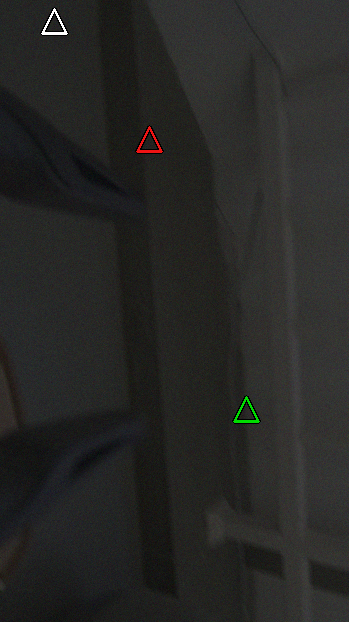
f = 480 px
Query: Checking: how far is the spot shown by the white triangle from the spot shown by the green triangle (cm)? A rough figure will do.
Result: 86
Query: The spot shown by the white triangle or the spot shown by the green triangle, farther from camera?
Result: spot shown by the green triangle
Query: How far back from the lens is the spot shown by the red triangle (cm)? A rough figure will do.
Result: 79
